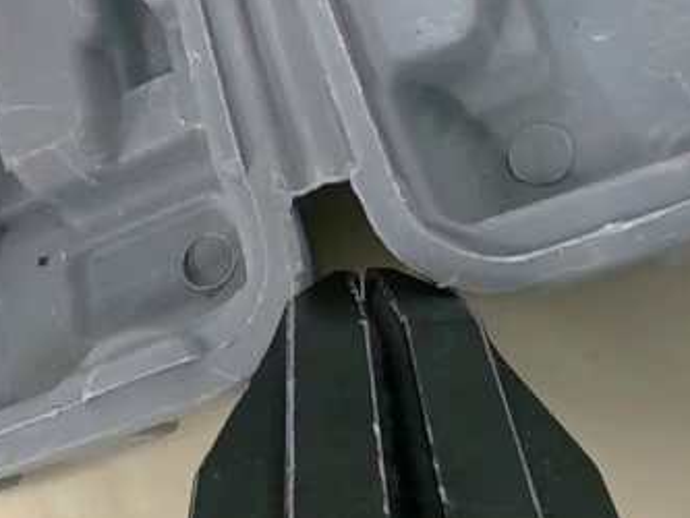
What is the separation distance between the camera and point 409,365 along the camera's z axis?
0.07 m

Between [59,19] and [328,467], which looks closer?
[328,467]

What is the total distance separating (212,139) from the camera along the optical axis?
9.8cm

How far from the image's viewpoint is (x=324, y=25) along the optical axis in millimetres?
97

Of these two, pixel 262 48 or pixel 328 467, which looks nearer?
pixel 328 467

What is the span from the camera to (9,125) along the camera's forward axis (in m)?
0.11

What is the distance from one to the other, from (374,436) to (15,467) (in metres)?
0.06

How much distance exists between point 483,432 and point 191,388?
39 mm

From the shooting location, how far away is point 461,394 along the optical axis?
0.226 ft

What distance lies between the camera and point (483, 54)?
103 mm

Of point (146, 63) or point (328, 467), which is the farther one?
point (146, 63)

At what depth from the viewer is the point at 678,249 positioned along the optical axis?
0.09m

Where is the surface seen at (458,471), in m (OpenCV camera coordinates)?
(0.009, 0.016, 0.062)

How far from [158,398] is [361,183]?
0.03 m

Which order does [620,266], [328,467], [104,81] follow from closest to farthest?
1. [328,467]
2. [620,266]
3. [104,81]

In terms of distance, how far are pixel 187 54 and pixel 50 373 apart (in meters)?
0.05

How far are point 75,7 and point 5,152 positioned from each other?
0.02m

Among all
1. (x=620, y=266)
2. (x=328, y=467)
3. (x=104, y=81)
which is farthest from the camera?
(x=104, y=81)

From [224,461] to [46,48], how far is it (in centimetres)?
7.7

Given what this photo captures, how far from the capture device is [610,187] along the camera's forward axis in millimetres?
88

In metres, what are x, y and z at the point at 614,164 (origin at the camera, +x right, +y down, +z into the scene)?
(0.033, -0.012, 0.102)

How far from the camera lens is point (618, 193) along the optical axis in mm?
87

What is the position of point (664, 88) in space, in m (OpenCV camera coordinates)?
(0.040, -0.021, 0.103)
